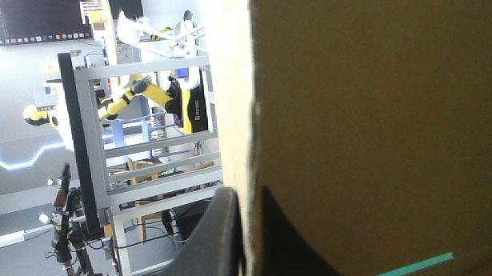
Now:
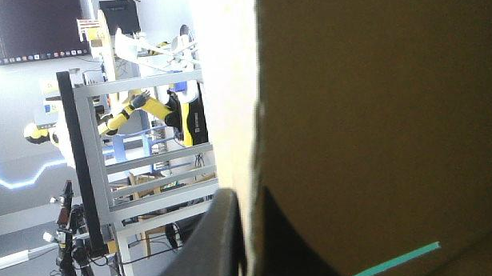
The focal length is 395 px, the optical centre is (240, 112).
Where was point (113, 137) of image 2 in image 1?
[112, 121]
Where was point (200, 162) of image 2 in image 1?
[199, 149]
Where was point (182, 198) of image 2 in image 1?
[179, 185]
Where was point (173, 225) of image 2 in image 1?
[169, 211]
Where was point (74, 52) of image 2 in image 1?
[76, 35]
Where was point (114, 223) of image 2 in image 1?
[111, 207]
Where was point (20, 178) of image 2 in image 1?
[18, 160]
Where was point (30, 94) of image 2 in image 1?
[31, 76]
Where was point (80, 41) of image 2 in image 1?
[82, 23]
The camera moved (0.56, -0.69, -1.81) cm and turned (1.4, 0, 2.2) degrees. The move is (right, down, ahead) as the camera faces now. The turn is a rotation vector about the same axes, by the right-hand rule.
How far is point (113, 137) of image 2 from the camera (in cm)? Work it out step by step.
In image 1: (112, 121)
Lens distortion: small
With the camera's turn undone = (112, 121) rotated by (-1.4, 0, -2.2) degrees = (112, 136)
Parallax in x = 112 - 113 = -1 px, too small to triangulate
Depth by eye ≈ 474.3 cm
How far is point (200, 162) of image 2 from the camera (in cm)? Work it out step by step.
In image 1: (199, 149)
Lens distortion: small
With the camera's turn undone = (199, 149) rotated by (-1.4, 0, -2.2) degrees = (201, 160)
Parallax in y = 160 - 162 = -2 px, too small to triangulate
Depth by eye ≈ 370.1 cm
